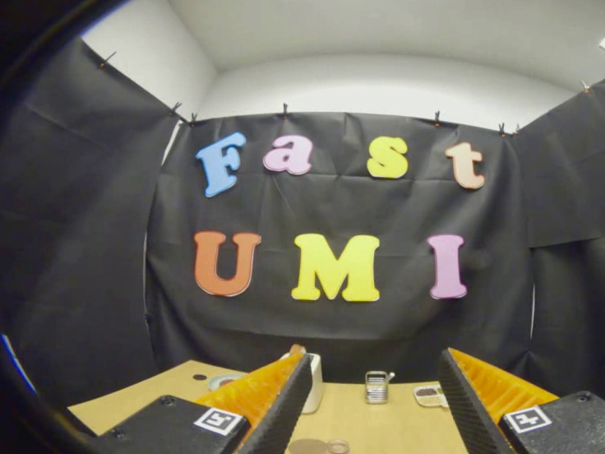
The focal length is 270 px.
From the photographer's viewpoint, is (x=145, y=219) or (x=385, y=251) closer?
(x=385, y=251)

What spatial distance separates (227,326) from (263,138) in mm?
1073

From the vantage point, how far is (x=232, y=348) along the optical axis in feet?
3.365

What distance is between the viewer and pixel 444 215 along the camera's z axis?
1.033 metres

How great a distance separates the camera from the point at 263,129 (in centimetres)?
142.7

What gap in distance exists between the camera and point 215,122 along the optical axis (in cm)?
154.8

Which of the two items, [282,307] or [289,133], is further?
[289,133]

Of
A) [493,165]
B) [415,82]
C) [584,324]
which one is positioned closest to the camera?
[584,324]

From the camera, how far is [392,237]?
1.049m

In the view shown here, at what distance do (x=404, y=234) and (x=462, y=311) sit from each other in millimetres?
434

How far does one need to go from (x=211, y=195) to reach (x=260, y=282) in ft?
1.913

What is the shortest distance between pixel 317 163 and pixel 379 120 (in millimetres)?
445

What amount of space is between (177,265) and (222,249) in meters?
0.275

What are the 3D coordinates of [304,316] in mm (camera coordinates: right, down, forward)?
(-5, 396, 1006)

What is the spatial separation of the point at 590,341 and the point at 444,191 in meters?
0.967

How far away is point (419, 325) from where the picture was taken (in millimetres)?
889

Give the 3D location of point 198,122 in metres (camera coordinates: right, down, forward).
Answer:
(-0.737, -0.789, 1.592)

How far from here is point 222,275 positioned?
3.792 feet

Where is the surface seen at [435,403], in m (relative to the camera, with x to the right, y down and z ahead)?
(0.343, 0.580, 0.540)

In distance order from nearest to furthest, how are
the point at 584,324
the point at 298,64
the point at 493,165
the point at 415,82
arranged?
the point at 584,324
the point at 493,165
the point at 415,82
the point at 298,64

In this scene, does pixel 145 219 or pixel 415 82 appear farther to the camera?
pixel 415 82

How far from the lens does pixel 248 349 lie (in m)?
1.008

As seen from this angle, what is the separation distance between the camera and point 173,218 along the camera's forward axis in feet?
4.330
